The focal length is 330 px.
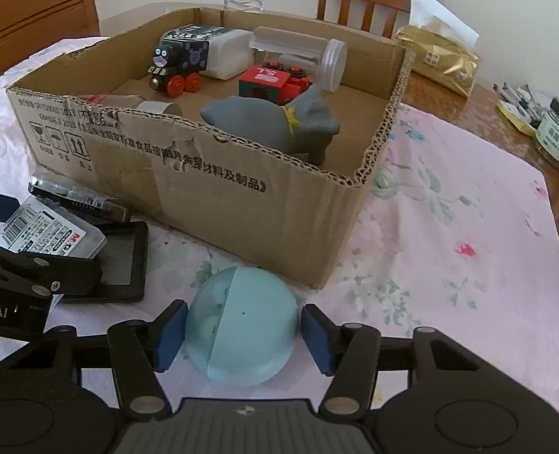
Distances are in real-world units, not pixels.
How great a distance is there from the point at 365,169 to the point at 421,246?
0.106 metres

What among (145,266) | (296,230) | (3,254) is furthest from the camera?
(145,266)

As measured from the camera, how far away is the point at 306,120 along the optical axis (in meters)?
0.179

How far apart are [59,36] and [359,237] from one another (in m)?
0.697

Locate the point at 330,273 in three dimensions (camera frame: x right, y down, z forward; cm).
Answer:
(2.4, 2.2, 15.6)

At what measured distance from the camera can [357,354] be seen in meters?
0.079

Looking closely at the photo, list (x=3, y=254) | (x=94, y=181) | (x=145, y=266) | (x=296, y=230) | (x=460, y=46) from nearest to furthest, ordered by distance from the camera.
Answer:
(x=3, y=254), (x=296, y=230), (x=145, y=266), (x=94, y=181), (x=460, y=46)

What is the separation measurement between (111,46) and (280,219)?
9.49 inches

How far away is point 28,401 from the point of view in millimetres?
44

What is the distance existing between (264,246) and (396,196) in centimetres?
12.2

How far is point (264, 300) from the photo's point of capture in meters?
0.134

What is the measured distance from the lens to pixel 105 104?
6.98 inches

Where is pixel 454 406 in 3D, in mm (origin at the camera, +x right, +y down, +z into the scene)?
(36, 35, 52)

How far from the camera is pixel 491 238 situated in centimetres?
21.6

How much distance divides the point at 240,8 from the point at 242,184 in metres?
0.444

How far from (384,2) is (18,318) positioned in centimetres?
123.6

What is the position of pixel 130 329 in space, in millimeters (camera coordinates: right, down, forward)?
(-43, 30, 87)

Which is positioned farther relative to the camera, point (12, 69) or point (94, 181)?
point (12, 69)

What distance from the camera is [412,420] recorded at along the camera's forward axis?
50 mm

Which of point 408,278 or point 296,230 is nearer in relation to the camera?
point 296,230

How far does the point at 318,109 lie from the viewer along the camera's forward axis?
0.179 m

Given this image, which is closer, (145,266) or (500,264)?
(145,266)

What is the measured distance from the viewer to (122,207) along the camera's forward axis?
6.80 inches
